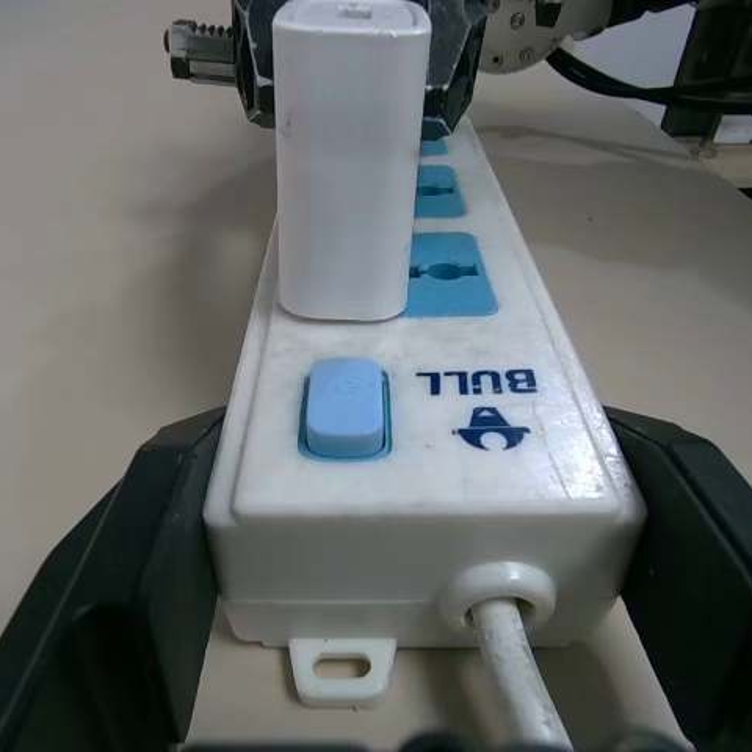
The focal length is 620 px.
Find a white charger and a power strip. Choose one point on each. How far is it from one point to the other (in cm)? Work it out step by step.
White charger: pixel (343, 165), depth ≈ 9.0 cm
Power strip: pixel (505, 401), depth ≈ 9.2 cm
Offset in the image plane ≈ 4.2 cm
Depth offset = 9.2 − 9.0 = 0.2 cm
Distance = √(offset in the image plane² + depth offset²) = √(4.2² + 0.2²) = 4.2 cm
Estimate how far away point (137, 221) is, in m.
0.22
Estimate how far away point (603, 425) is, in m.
0.09
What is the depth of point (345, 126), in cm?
8.6
